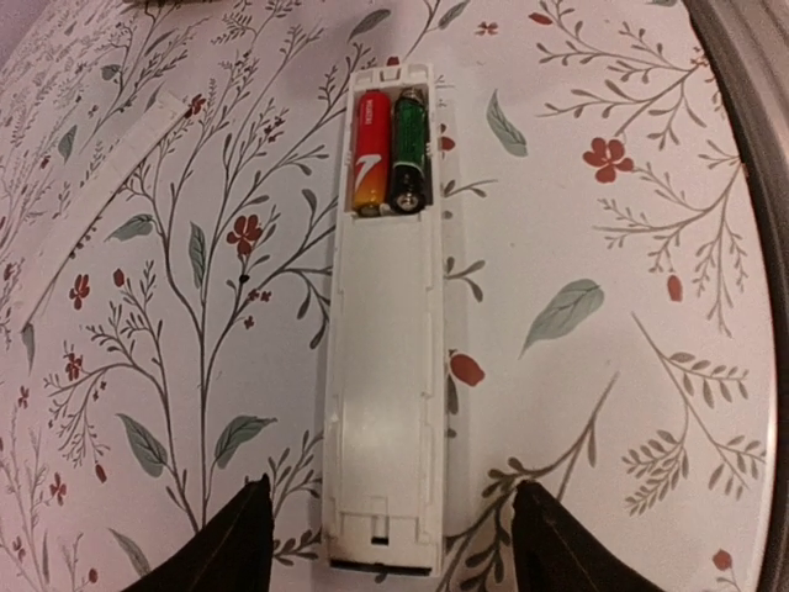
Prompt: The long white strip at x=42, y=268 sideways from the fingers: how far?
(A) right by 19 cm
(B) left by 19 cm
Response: B

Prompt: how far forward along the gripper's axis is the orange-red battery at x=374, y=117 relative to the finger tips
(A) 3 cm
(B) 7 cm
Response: B

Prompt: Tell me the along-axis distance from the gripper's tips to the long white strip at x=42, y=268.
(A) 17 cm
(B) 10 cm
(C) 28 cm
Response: B

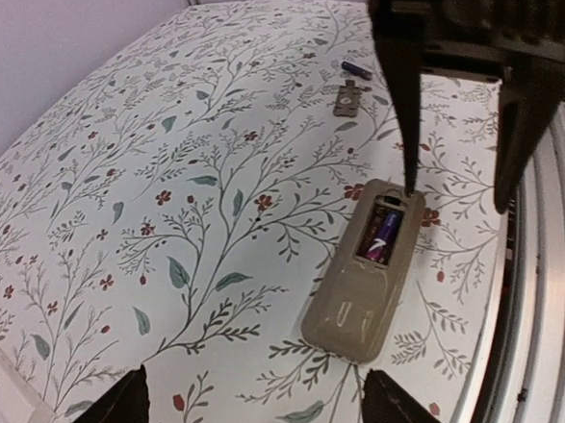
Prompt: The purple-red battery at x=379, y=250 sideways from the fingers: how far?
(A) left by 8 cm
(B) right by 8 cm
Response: B

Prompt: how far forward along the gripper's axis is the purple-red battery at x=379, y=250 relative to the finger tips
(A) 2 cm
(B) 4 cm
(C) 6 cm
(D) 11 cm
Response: D

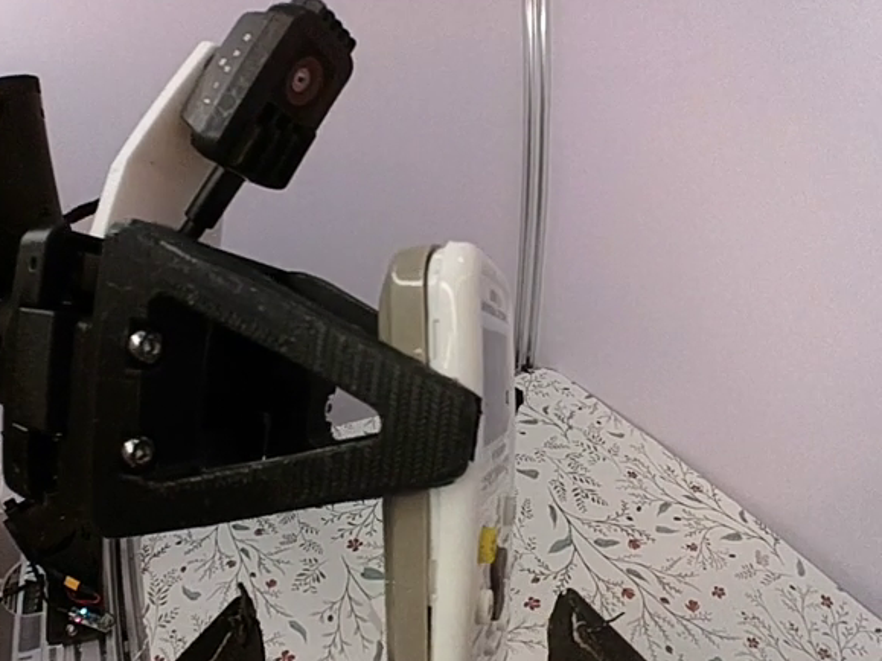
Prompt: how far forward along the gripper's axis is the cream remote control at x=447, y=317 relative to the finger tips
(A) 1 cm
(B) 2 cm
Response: B

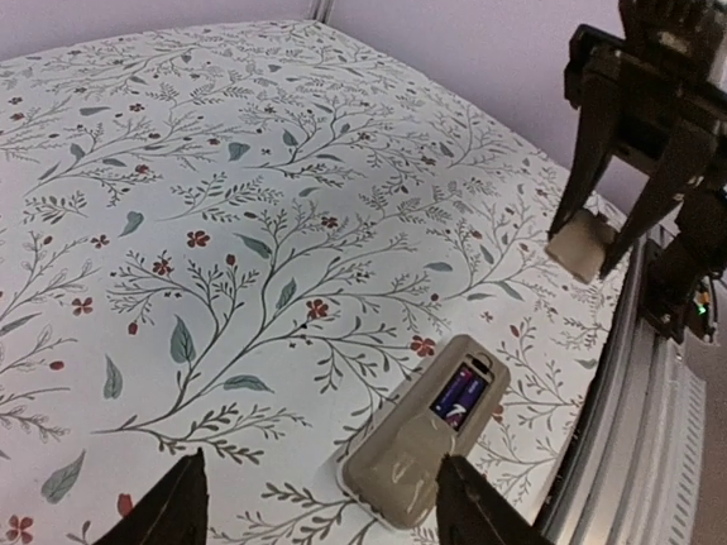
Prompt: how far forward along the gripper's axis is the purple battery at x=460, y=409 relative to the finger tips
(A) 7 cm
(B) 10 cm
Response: B

